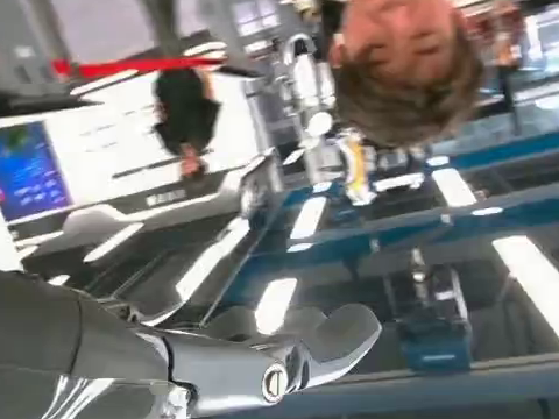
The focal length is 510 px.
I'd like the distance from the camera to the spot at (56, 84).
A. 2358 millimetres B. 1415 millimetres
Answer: B
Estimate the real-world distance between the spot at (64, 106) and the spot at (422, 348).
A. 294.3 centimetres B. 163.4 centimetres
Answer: B
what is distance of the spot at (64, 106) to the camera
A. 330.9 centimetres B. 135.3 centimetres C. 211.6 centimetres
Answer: B
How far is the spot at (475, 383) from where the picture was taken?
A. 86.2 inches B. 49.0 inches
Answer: A
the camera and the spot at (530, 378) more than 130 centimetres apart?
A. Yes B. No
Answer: A
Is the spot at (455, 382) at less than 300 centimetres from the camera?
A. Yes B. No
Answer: A
